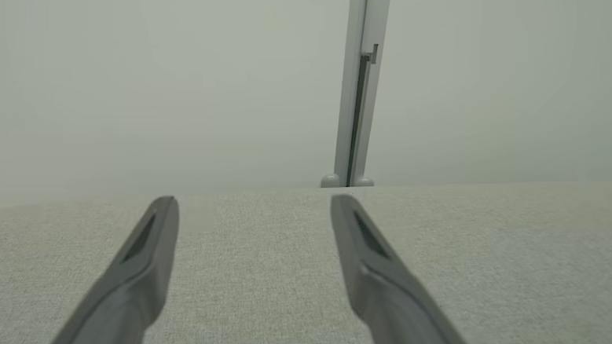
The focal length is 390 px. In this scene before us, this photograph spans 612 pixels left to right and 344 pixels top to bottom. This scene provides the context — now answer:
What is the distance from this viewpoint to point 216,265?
1.092 feet

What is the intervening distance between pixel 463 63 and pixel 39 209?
2.433 feet

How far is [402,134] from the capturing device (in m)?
0.809

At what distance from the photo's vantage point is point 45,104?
0.682 metres

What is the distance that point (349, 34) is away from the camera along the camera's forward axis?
2.366ft

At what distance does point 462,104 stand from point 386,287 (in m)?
0.790

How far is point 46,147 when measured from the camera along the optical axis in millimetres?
716

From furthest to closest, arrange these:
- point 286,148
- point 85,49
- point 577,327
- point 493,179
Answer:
point 493,179 > point 286,148 > point 85,49 > point 577,327

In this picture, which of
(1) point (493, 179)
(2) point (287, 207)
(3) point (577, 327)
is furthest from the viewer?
(1) point (493, 179)

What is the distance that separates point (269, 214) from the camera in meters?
0.428

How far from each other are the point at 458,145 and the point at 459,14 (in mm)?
257

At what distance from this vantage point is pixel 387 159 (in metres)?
0.830

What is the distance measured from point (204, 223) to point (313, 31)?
0.453m

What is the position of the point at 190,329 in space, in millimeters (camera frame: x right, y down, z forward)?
(-82, 112, 265)

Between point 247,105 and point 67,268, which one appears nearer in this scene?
point 67,268

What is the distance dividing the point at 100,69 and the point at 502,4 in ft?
2.409

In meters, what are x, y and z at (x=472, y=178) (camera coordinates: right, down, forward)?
(0.358, 0.014, 0.875)

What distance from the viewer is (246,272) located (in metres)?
0.324

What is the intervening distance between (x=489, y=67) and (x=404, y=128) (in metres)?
0.187

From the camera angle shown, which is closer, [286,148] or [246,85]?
[246,85]

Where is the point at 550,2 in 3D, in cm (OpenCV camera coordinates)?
(43.7, -30.4, 73.3)

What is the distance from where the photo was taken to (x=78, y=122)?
70.6 centimetres

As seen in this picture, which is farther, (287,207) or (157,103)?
(157,103)
